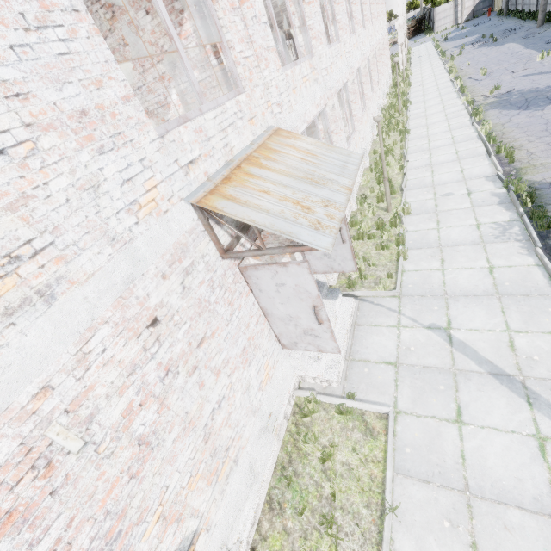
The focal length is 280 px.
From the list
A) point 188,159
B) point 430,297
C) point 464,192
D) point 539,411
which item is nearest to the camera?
point 188,159

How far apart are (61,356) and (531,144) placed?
15261 millimetres

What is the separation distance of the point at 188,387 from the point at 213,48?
18.9 ft

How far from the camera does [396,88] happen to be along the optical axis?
25953 mm

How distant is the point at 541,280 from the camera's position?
609 centimetres

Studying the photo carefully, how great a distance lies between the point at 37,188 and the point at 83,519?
9.00ft

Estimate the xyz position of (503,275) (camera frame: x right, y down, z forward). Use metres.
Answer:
(5.40, -0.01, 6.54)

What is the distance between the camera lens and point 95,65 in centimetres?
257

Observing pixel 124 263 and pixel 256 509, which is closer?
pixel 124 263

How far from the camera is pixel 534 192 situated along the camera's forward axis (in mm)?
8070

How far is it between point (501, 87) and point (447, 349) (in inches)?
763

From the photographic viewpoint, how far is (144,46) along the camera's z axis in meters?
5.39

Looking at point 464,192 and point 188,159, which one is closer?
point 188,159

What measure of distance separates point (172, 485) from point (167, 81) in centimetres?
697

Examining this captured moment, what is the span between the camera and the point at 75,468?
229 centimetres

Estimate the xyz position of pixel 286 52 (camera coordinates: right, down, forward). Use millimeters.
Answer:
(1205, -25012, 30844)

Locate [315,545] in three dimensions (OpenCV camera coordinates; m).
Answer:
(0.60, 4.02, 4.11)

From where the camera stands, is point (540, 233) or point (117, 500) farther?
point (540, 233)

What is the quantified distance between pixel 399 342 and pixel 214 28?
6812 mm

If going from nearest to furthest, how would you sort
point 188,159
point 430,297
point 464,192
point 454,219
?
point 188,159
point 430,297
point 454,219
point 464,192

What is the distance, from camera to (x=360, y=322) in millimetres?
6941

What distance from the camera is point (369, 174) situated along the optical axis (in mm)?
13617

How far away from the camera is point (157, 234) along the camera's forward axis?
10.1ft
